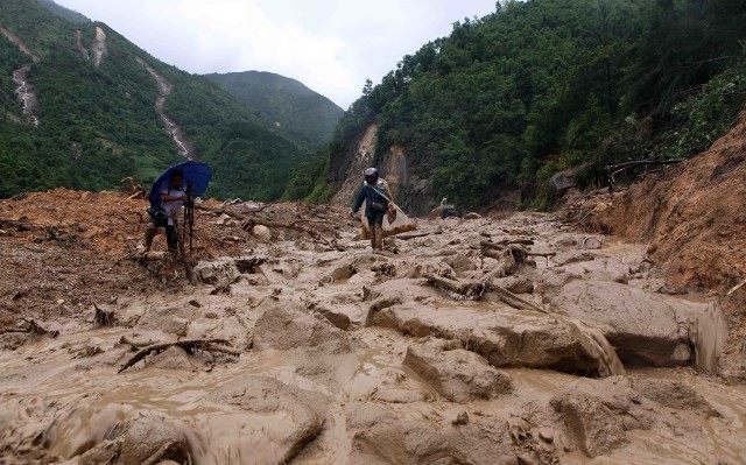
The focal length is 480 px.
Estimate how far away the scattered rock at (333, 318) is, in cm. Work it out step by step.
Edges: (315, 309), (350, 325)
Physical size ≈ 32.6 cm
Apparent size = √((350 − 315)² + (325 − 309)²) = 38 px
Distance from the camera = focal length × physical size / apparent size = 480 × 32.6 / 38 = 411.8 cm
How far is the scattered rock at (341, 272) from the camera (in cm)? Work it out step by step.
Edges: (331, 278), (354, 267)
Physical size ≈ 34.0 cm
Apparent size = √((354 − 331)² + (278 − 267)²) = 25 px
Distance from the camera = focal length × physical size / apparent size = 480 × 34.0 / 25 = 652.8 cm
